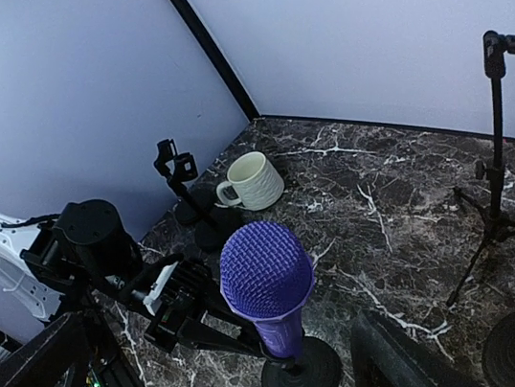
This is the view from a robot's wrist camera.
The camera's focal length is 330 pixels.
Laterally, the stand near (499, 227) lies away from the gripper tips by 354 mm right.
Looking through the camera, the stand near (499, 227) is about 306 mm away.
